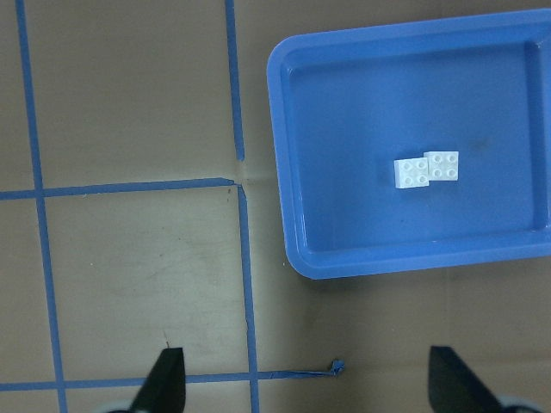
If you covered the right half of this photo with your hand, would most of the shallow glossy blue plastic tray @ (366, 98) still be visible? no
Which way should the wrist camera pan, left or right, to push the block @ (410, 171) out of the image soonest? left
